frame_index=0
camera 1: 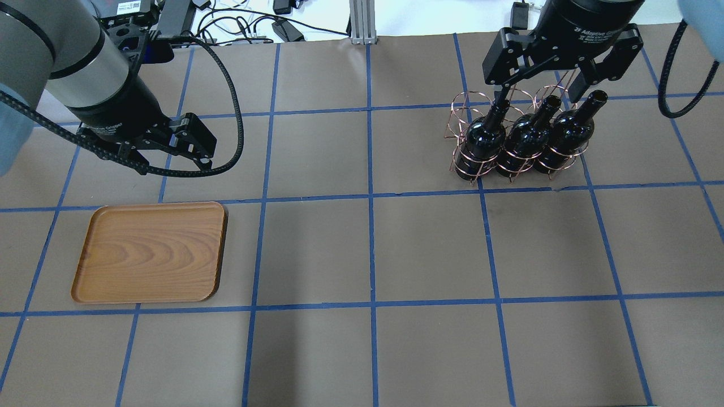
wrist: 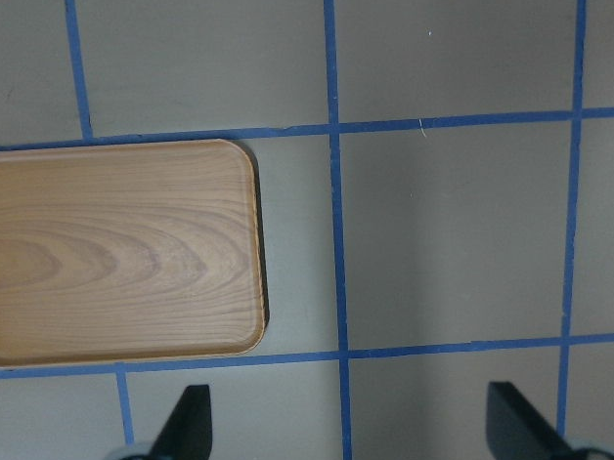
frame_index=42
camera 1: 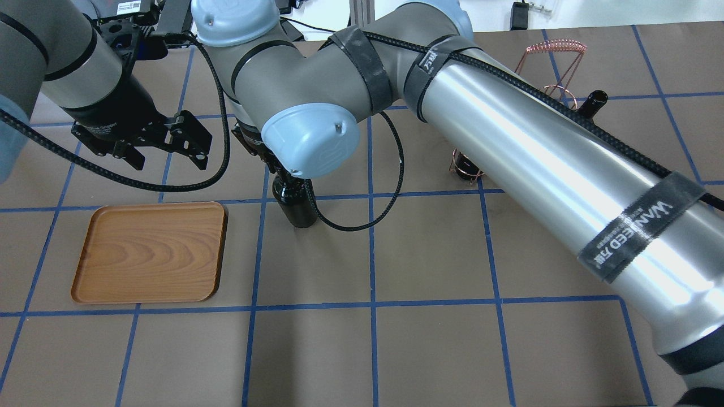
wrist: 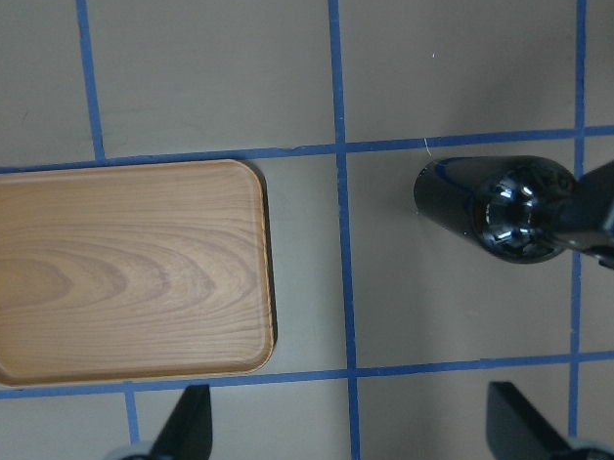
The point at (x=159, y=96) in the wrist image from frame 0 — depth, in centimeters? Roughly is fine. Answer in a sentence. The point at (x=159, y=96) in the wrist image from frame 0 is at a depth of 44 cm.
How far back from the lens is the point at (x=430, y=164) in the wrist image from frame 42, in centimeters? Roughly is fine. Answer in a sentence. The point at (x=430, y=164) in the wrist image from frame 42 sits 45 cm from the camera.
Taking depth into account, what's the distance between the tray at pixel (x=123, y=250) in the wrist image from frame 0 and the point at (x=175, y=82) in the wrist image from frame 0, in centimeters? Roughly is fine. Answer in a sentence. The 3D distance between the tray at pixel (x=123, y=250) in the wrist image from frame 0 and the point at (x=175, y=82) in the wrist image from frame 0 comes to 18 cm.
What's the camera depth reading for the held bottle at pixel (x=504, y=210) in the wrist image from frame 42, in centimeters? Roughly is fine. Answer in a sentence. Looking through the camera, the held bottle at pixel (x=504, y=210) in the wrist image from frame 42 is about 28 cm away.
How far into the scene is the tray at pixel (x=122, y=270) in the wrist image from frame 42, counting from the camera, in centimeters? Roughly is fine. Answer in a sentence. Seen from the camera, the tray at pixel (x=122, y=270) in the wrist image from frame 42 lies at a depth of 47 cm.
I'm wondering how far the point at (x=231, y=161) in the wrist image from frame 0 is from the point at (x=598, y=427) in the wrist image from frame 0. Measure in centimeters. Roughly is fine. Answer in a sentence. A string stretched from the point at (x=598, y=427) in the wrist image from frame 0 to the point at (x=231, y=161) in the wrist image from frame 0 would measure 50 cm.
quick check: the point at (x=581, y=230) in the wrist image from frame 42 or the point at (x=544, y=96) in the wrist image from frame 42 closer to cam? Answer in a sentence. Looking at the point at (x=581, y=230) in the wrist image from frame 42 and the point at (x=544, y=96) in the wrist image from frame 42, the camera sits closer to the point at (x=581, y=230) in the wrist image from frame 42.
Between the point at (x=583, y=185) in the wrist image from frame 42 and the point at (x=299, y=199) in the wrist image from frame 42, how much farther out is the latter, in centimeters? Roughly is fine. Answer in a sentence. The point at (x=299, y=199) in the wrist image from frame 42 is more remote from the camera than the point at (x=583, y=185) in the wrist image from frame 42 by 25 cm.
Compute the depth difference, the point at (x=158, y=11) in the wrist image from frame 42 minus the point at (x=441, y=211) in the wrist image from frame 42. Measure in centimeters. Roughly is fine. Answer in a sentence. The offset in depth of the point at (x=158, y=11) in the wrist image from frame 42 relative to the point at (x=441, y=211) in the wrist image from frame 42 is 7 cm.
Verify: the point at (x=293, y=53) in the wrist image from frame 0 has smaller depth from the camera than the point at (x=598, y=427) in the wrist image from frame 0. yep
